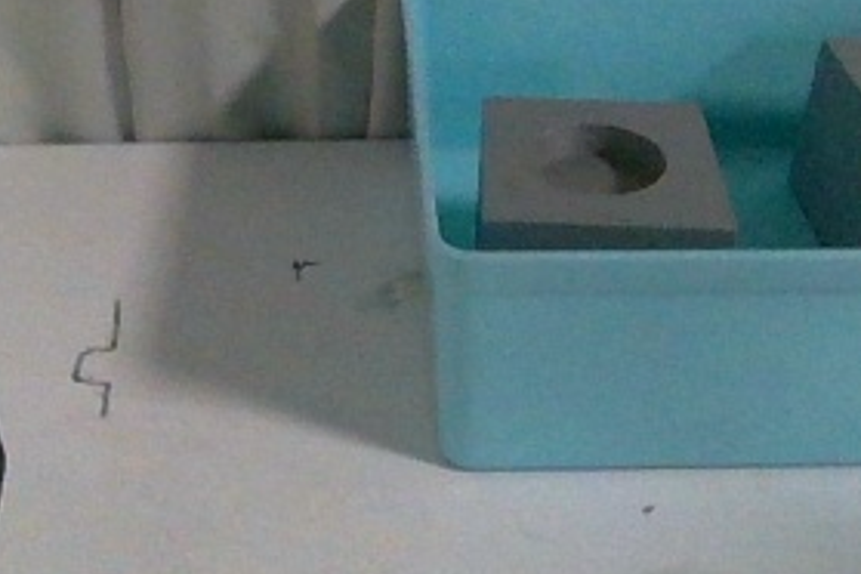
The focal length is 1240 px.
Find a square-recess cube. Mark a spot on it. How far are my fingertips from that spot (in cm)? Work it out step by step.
Where the fingertips would meet: pixel (471, 413), depth ≈ 10.2 cm
Square-recess cube: pixel (581, 174), depth ≈ 47.8 cm
Ahead = object depth - fingertip depth = 47.8 - 10.2 = 37.6 cm
Right of the fingertips ≈ 7.6 cm
Down from the fingertips ≈ -1.3 cm
Distance = sqrt(ahead^2 + right^2 + down^2) = sqrt(37.6^2 + 7.6^2 + (-1.3)^2) = 38.4 cm
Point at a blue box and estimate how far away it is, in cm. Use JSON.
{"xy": [791, 381], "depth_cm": 41.8}
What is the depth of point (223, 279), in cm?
54.2
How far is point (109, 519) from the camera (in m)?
0.42
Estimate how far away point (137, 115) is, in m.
0.63
